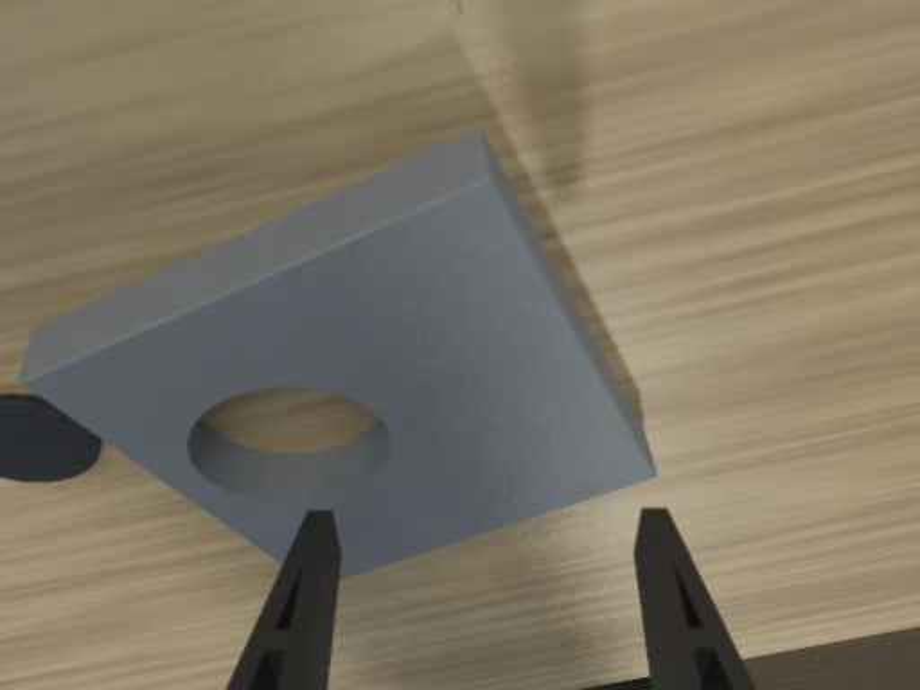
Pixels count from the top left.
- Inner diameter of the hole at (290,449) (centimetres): 4 centimetres
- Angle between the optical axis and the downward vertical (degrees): 49°
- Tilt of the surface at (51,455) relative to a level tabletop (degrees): 0°
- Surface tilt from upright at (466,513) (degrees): 90°
